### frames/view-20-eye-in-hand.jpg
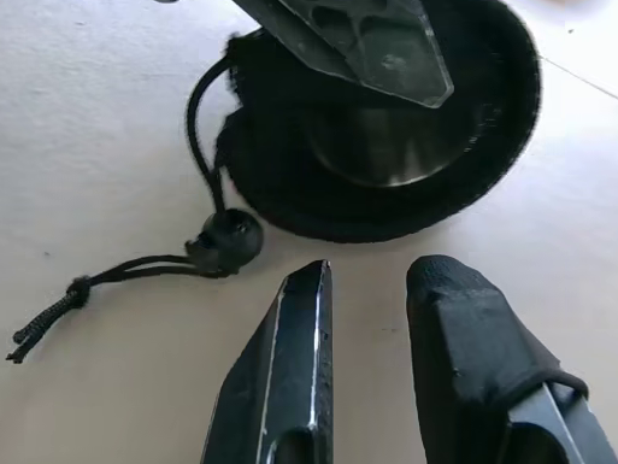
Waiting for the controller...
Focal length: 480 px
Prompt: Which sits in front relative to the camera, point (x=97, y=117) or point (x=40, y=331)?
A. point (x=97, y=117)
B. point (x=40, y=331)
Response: B

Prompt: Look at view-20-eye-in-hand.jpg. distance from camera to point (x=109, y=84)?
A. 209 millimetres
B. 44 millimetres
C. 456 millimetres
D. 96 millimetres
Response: A

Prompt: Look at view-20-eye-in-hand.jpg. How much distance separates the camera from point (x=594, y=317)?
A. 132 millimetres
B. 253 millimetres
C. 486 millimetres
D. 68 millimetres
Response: A

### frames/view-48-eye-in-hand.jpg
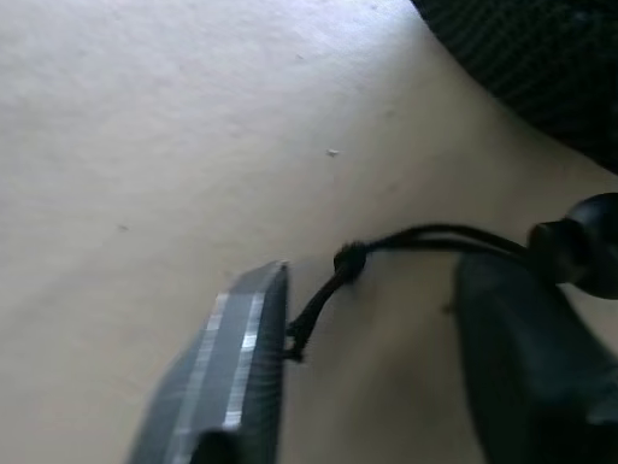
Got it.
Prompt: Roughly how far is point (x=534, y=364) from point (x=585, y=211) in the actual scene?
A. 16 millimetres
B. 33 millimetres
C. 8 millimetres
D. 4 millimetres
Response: B

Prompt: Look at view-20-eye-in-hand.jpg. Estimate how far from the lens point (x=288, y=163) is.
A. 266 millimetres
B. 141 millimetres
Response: B

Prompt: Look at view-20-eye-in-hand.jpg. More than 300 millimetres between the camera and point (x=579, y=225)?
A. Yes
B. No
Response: B

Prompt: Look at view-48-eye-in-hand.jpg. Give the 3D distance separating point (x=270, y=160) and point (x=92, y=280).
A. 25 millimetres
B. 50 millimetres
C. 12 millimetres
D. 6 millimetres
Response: B

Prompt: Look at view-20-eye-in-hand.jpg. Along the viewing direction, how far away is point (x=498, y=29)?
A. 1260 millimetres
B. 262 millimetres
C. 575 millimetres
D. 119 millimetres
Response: D

